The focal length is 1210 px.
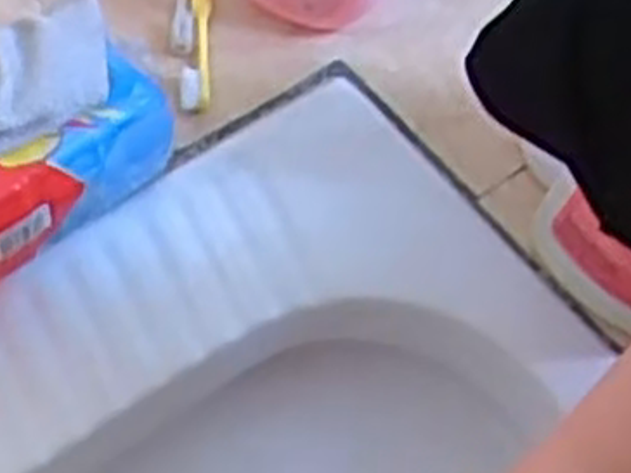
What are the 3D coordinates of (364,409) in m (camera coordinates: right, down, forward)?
(0.027, 0.095, 0.669)

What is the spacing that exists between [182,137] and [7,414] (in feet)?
0.642

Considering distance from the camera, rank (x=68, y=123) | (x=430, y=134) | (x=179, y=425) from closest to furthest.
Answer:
1. (x=68, y=123)
2. (x=179, y=425)
3. (x=430, y=134)

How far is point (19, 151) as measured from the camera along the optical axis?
1.855ft

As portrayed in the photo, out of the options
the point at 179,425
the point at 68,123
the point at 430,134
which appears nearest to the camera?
the point at 68,123

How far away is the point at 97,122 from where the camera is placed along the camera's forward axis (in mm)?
587

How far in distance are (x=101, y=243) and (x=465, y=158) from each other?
213 millimetres

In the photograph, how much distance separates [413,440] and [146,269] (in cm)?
17.7

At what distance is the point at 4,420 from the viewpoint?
57.0 centimetres

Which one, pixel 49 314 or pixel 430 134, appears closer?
pixel 49 314

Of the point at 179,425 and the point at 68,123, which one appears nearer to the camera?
the point at 68,123

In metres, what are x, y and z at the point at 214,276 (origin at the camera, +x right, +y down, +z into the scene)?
(-0.054, 0.021, 0.644)

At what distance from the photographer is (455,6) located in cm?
75.7

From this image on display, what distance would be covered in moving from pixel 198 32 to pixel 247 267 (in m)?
0.152

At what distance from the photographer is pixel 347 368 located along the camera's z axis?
66.6cm

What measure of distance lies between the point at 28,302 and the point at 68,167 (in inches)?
3.03

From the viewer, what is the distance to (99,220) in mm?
636

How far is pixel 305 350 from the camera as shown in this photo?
0.659m

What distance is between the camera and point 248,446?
25.90 inches

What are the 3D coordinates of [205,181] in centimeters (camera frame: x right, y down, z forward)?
(-6.1, -3.1, 67.2)

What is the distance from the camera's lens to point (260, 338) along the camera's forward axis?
0.639 metres

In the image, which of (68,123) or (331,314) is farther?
(331,314)
